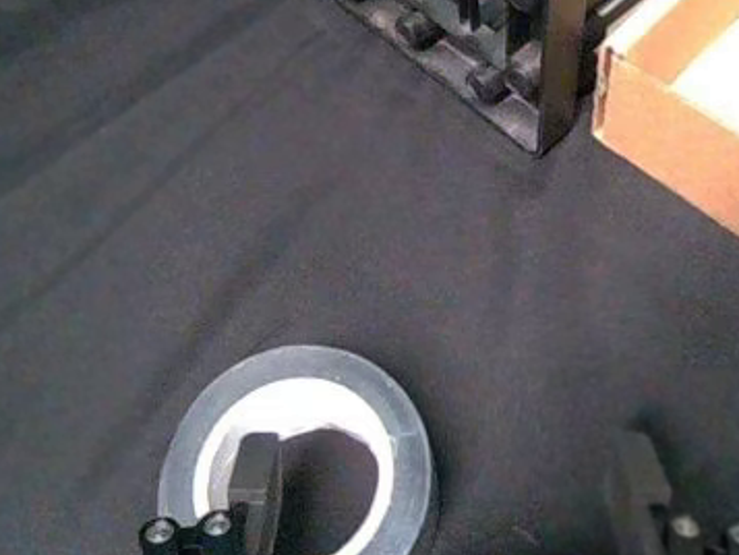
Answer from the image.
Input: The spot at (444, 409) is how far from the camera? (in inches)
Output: 8.0 in
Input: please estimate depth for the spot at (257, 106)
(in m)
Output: 0.259 m
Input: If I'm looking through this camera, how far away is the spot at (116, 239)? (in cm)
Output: 24.4 cm
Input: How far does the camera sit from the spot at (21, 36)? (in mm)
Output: 293 mm
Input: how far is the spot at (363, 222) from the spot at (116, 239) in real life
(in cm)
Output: 7.4 cm
